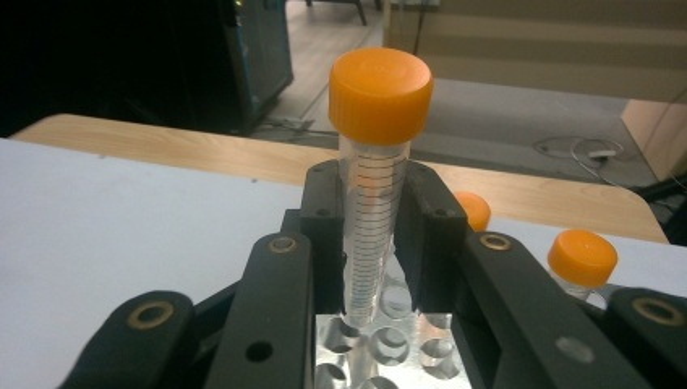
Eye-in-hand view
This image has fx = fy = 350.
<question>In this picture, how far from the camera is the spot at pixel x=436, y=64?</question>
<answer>I'd estimate 1332 mm.</answer>
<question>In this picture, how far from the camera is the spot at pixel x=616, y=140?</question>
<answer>I'd estimate 1651 mm.</answer>
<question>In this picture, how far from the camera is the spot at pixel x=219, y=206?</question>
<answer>I'd estimate 345 mm.</answer>
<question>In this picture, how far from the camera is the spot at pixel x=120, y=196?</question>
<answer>I'd estimate 358 mm.</answer>
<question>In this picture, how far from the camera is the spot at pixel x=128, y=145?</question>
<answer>I'd estimate 470 mm.</answer>
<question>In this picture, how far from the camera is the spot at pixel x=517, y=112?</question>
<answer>I'd estimate 1863 mm.</answer>
